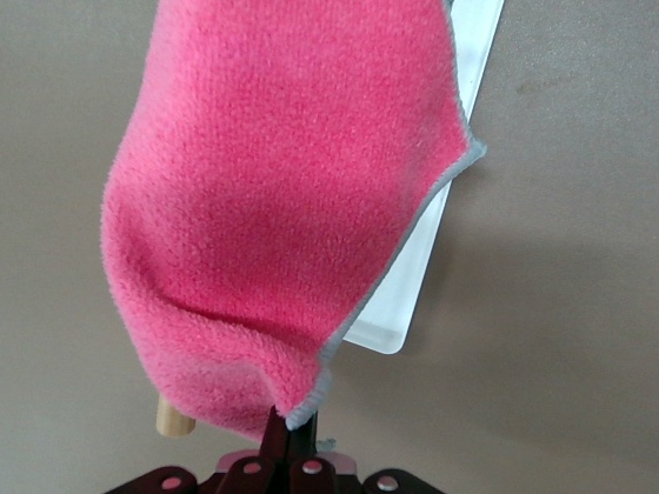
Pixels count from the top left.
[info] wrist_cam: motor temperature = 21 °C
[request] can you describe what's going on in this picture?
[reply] a fluffy pink cloth with a grey edge hangs close to the camera, with its lower corner at a black gripper. behind it you can see part of a white tray-like object and the end of something that looks like a wooden rod. the background is a plain greyish-beige surface.
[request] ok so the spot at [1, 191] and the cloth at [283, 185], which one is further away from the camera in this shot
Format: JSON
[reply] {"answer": "spot at [1, 191]"}
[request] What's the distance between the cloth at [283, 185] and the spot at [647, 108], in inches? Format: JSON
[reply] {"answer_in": 7.3}
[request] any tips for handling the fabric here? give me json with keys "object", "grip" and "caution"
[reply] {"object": "cloth", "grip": "pinch it firmly by an edge or corner", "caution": "it's soft and floppy, so move slowly and don't let it snag on the things behind it"}
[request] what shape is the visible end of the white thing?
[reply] it's a straight-sided, flat-looking strip with rounded corners at the end.
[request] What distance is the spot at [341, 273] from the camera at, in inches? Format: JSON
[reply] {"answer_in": 5.8}
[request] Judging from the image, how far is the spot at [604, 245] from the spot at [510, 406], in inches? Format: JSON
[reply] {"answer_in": 4.1}
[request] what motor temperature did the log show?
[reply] 21 °c
